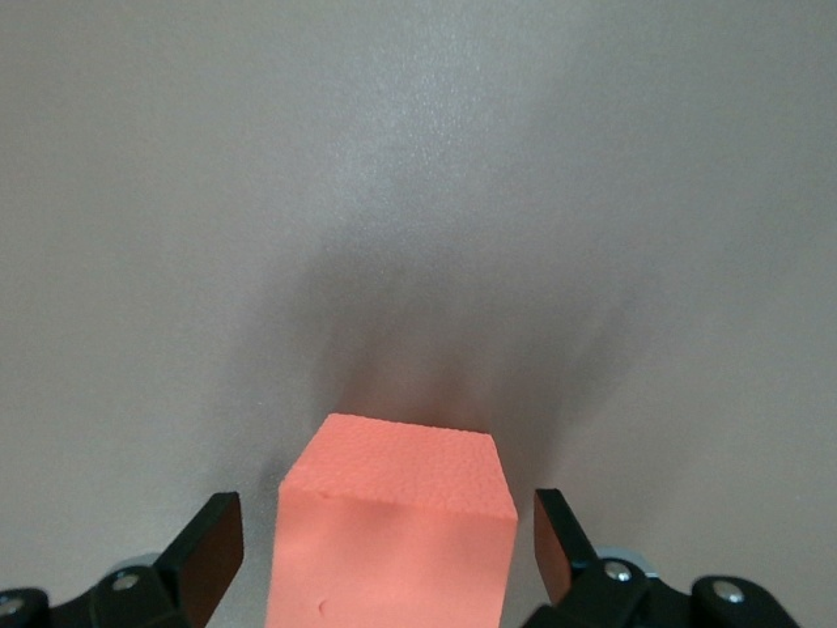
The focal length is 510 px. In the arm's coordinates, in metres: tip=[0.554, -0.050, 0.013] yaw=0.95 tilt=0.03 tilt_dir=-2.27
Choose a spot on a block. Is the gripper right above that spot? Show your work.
Block: pixel (396, 522)
Spot straight below the gripper: (388, 500)
Offset right in the image ≈ 0.006 m
Offset up in the image ≈ 0.013 m (measured parallel to the ground, though from here the point appears below the landing spot)
Image right, in the arm's axes = (cos(yaw), sin(yaw)) = (cos(0.95), sin(0.95)) = (0.582, 0.813)
Image up, in the arm's axes = (-sin(yaw), cos(yaw)) = (-0.813, 0.582)
Move = offset right × image right + offset up × image up = 0.006 × (0.582, 0.813) + 0.013 × (-0.813, 0.582) = (-0.007, 0.012) m
Target = tip + move = (0.554, -0.050) + (-0.007, 0.012) = (0.547, -0.038) m
Length of the move = √((-0.007)² + 0.012²) = 0.014 m
Lined up (within 0.02 m)? 0.014 < 0.02, so yes
